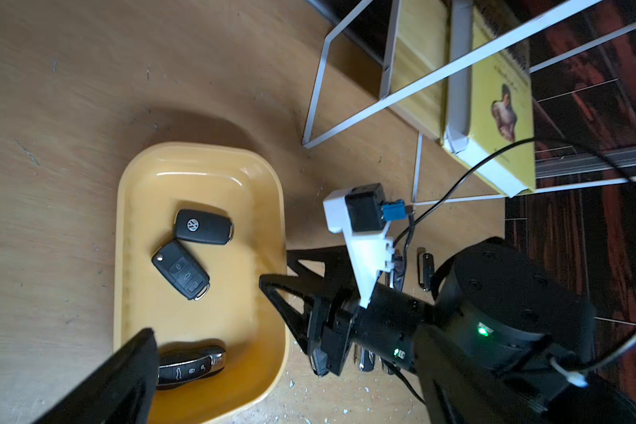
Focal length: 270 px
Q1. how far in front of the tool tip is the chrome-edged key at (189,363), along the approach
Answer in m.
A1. About 0.112 meters.

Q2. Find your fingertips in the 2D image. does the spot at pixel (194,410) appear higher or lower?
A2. Lower.

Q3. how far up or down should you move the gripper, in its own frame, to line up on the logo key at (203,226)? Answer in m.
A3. Down by 0.089 meters.

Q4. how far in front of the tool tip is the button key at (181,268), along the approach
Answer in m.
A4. About 0.163 meters.

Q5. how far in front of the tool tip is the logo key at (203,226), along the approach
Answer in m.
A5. About 0.196 meters.

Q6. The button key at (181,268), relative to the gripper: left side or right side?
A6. Left.

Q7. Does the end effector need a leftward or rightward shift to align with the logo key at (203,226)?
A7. Left.

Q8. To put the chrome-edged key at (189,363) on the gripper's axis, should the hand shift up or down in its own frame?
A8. Down.

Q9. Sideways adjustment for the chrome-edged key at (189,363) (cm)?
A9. Left by 10.0 centimeters.

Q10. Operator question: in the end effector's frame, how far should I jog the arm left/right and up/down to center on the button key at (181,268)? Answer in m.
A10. Left by 0.112 meters, down by 0.119 meters.

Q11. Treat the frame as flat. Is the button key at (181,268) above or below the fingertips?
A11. Above.

